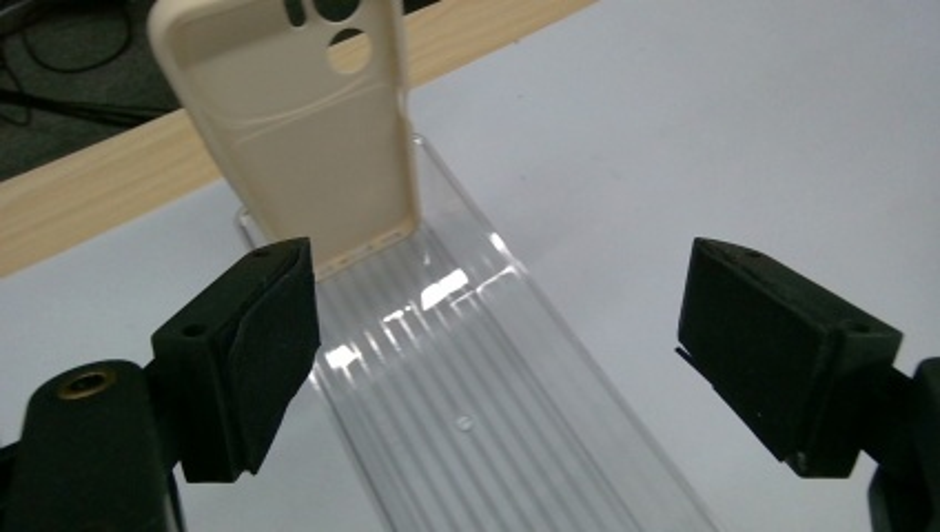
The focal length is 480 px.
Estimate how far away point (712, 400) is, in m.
0.260
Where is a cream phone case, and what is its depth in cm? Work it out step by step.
Position in the image: (298, 127)
Edges: (204, 140), (407, 123)
Size in pixels = √((407 − 204)² + (140 − 123)²) = 204 px
Physical size ≈ 8.9 cm
Distance from the camera = focal length × physical size ÷ size in pixels = 480 × 8.9 ÷ 204 = 20.9 cm
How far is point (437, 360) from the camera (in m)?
0.262
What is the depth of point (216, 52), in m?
0.157
